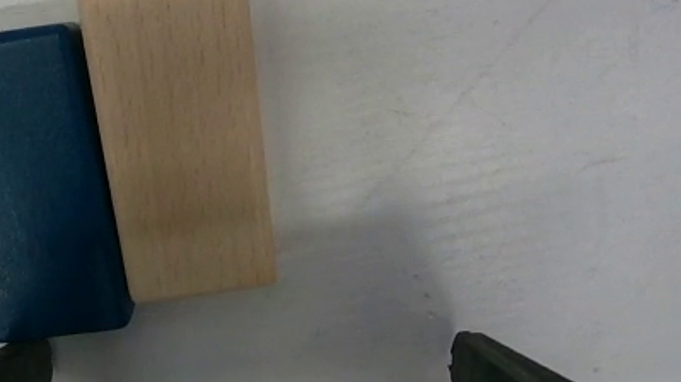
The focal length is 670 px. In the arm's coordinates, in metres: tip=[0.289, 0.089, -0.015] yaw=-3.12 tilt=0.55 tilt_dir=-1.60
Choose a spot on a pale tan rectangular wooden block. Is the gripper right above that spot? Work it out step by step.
Pale tan rectangular wooden block: at (169, 46)
Where the gripper would land: (254, 331)
Error right in the picture ≈ -0.015 m
Error up in the picture ≈ 0.061 m
Picture right, in the arm's axes = (cos(yaw), sin(yaw)) = (cos(-3.12), sin(-3.12)) = (-1.000, -0.022)
Picture up, in the arm's axes = (-sin(yaw), cos(yaw)) = (0.022, -1.000)
Move = error right · picture right + error up · picture up = -0.015 · (-1.000, -0.022) + 0.061 · (0.022, -1.000) = (0.016, -0.061) m
Target = tip + move = (0.289, 0.089) + (0.016, -0.061) = (0.305, 0.028) m
Distance to move = √(0.016² + (-0.061)²) = 0.063 m
Lined up (within 0.02 m)? 0.063 ≥ 0.02, so no
